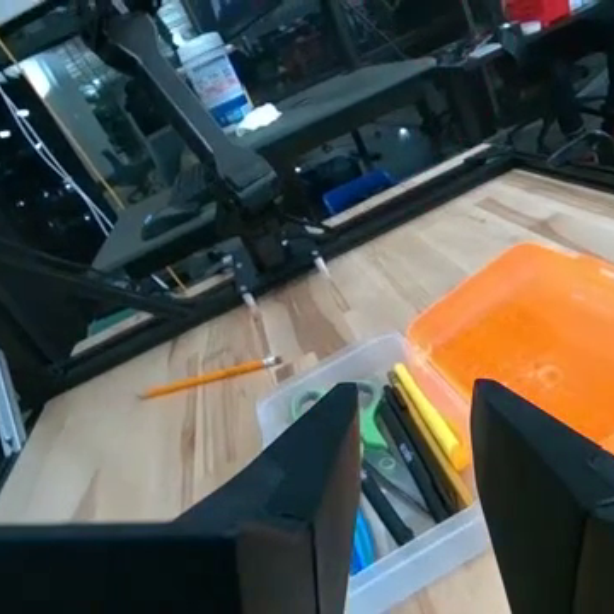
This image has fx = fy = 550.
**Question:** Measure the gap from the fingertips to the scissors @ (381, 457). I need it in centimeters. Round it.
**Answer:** approx. 27 cm

